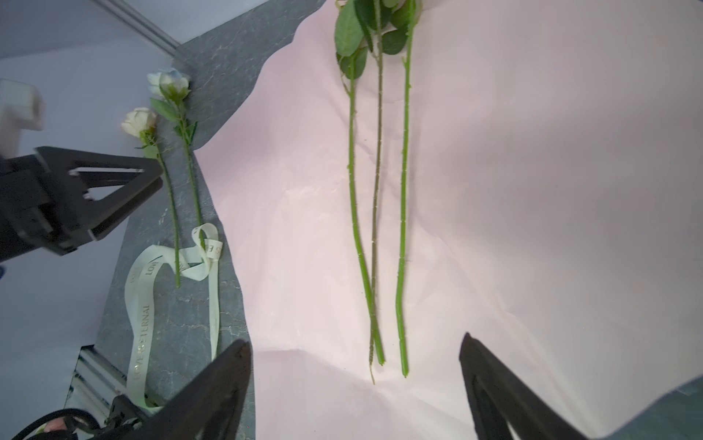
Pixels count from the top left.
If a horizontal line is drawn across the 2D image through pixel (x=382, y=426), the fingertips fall above it.
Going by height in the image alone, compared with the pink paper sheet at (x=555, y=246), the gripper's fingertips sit lower.
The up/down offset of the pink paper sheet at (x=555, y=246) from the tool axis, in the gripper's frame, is 2.7cm down.
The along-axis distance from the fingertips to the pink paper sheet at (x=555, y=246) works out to 10.5cm.
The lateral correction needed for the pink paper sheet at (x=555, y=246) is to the right.
